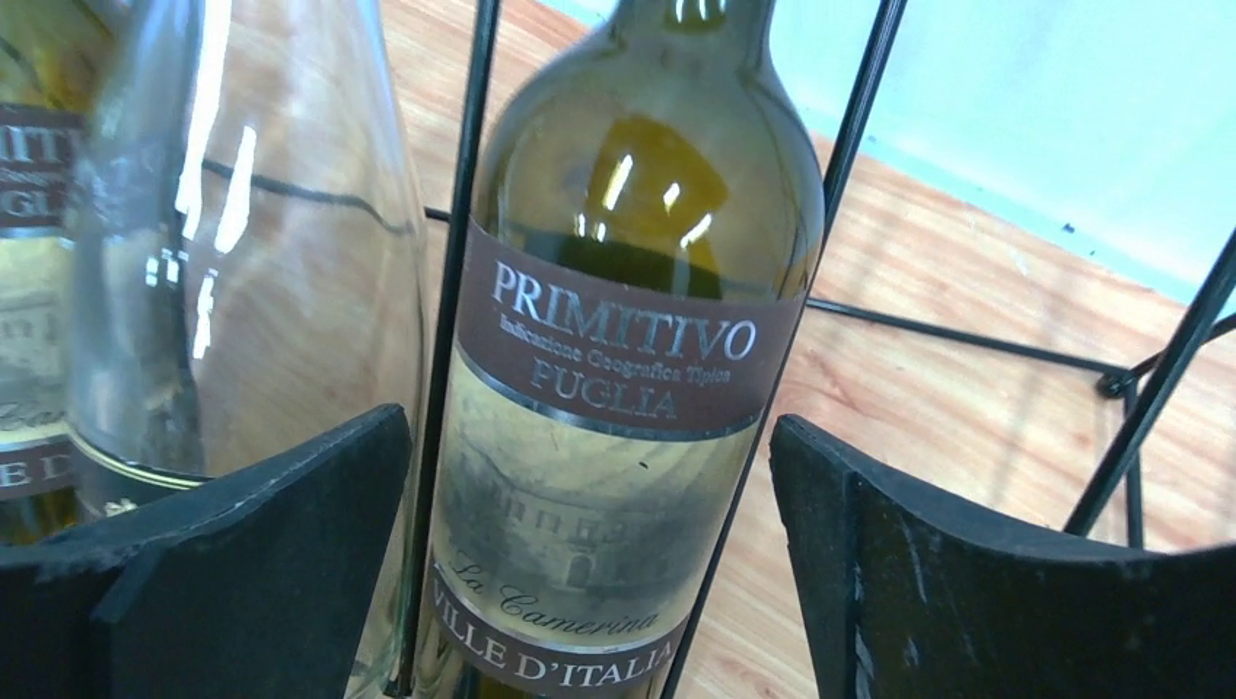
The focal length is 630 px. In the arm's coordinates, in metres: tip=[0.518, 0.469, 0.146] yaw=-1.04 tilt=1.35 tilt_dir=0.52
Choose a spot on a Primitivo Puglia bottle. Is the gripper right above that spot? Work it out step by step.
Primitivo Puglia bottle: at (642, 258)
Where the gripper would land: (586, 421)
Error right in the image ≈ 0.010 m
Error up in the image ≈ 0.011 m
Image right, in the arm's axes = (cos(yaw), sin(yaw)) = (cos(-1.04), sin(-1.04)) = (0.506, -0.862)
Image up, in the arm's axes = (-sin(yaw), cos(yaw)) = (0.862, 0.506)
Move = error right * image right + error up * image up = 0.010 * (0.506, -0.862) + 0.011 * (0.862, 0.506) = (0.015, -0.003) m
New position = tip + move = (0.518, 0.469) + (0.015, -0.003) = (0.533, 0.466) m
Distance to move = sqrt(0.015^2 + (-0.003)^2) = 0.015 m
Lined up (within 0.02 m)? 0.015 < 0.02, so yes
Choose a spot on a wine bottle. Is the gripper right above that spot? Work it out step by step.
Wine bottle: at (53, 35)
Where the gripper would land: (586, 421)
Error right in the image ≈ -0.123 m
Error up in the image ≈ 0.078 m
Image right, in the arm's axes = (cos(yaw), sin(yaw)) = (cos(-1.04), sin(-1.04)) = (0.506, -0.862)
Image up, in the arm's axes = (-sin(yaw), cos(yaw)) = (0.862, 0.506)
Move = error right * image right + error up * image up = -0.123 * (0.506, -0.862) + 0.078 * (0.862, 0.506) = (0.005, 0.145) m
New position = tip + move = (0.518, 0.469) + (0.005, 0.145) = (0.523, 0.614) m
Distance to move = sqrt(0.005^2 + 0.145^2) = 0.145 m
Lined up (within 0.02 m)? 0.145 >= 0.02, so no
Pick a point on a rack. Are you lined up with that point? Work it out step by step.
Rack: at (1118, 385)
Where the gripper would land: (586, 421)
Error right in the image ≈ 0.240 m
Error up in the image ≈ 0.060 m
Image right, in the arm's axes = (cos(yaw), sin(yaw)) = (cos(-1.04), sin(-1.04)) = (0.506, -0.862)
Image up, in the arm's axes = (-sin(yaw), cos(yaw)) = (0.862, 0.506)
Move = error right * image right + error up * image up = 0.240 * (0.506, -0.862) + 0.060 * (0.862, 0.506) = (0.173, -0.177) m
New position = tip + move = (0.518, 0.469) + (0.173, -0.177) = (0.691, 0.292) m
Distance to move = sqrt(0.173^2 + (-0.177)^2) = 0.248 m
Lined up (within 0.02 m)? 0.248 >= 0.02, so no
